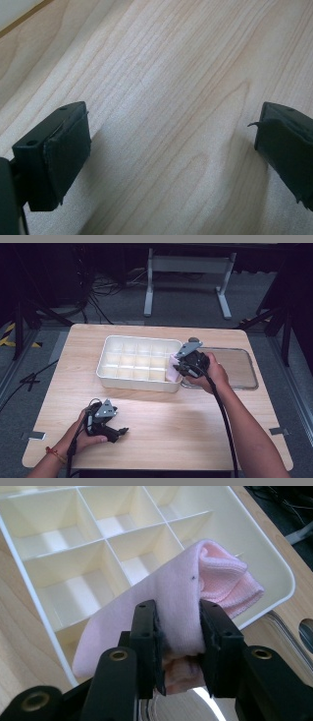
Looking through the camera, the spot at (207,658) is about 0.082 meters away.
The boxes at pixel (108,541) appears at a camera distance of 0.190 meters.
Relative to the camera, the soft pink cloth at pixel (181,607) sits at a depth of 0.089 meters.
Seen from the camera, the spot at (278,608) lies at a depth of 0.283 meters.
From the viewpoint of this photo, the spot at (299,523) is 1.516 meters away.
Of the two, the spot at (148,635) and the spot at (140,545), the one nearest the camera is the spot at (148,635).
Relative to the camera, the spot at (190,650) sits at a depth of 0.087 meters.
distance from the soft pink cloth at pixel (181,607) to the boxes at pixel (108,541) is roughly 0.125 meters
